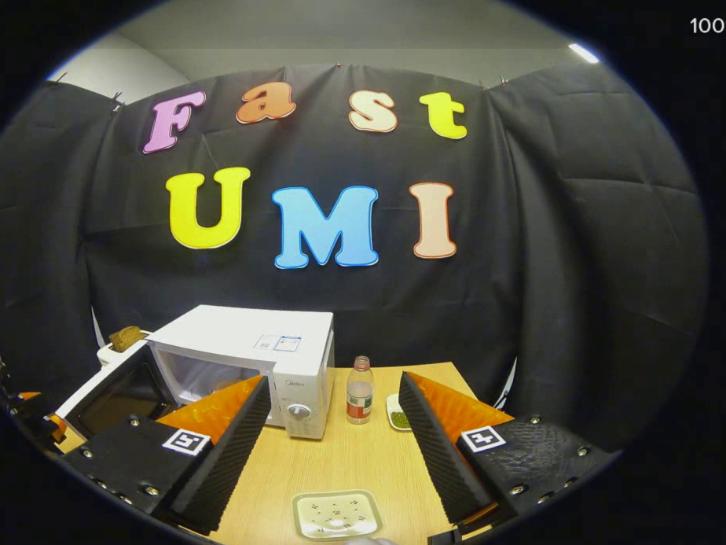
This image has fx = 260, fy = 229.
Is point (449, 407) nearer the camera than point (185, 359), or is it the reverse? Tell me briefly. I'd say point (449, 407).
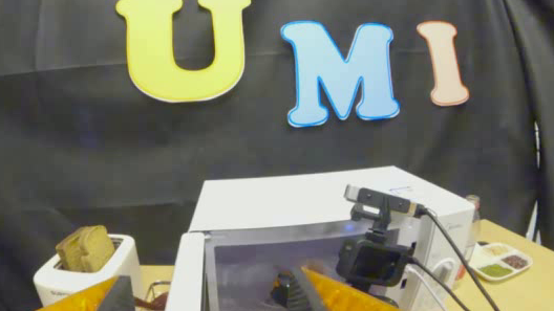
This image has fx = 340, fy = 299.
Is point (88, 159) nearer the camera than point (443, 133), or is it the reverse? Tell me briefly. I'd say point (88, 159).
